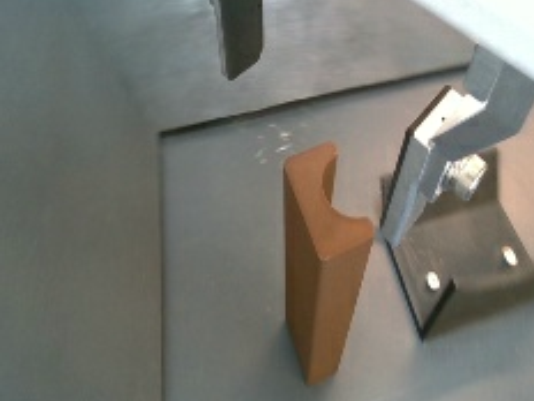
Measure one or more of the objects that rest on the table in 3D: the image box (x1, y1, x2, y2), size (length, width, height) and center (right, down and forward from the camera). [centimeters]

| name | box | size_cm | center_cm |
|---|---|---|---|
| brown wooden block | [283, 143, 373, 385] | [4.9, 3.0, 15.1] | [3.1, 4.6, 23.1] |

